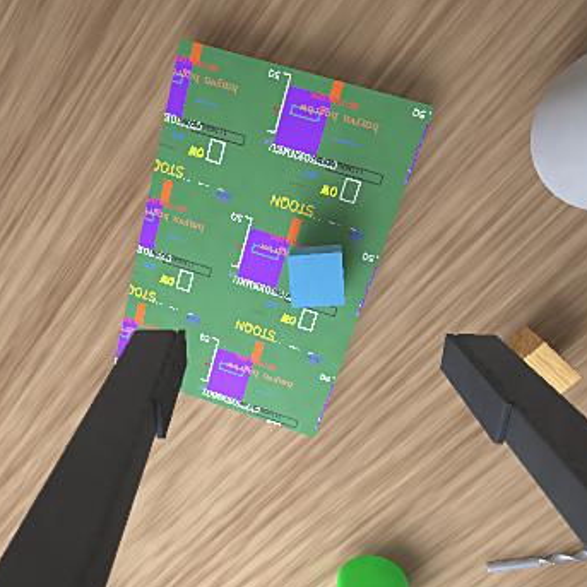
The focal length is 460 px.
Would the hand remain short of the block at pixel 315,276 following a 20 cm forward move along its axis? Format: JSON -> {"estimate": false}
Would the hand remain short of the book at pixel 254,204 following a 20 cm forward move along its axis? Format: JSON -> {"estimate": false}
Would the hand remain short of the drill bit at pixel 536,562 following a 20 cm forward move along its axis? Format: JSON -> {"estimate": false}
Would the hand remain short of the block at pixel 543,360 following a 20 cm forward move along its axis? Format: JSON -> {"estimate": false}
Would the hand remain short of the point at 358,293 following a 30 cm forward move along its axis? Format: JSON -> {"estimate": false}
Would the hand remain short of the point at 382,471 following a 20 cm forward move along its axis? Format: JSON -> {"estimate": false}
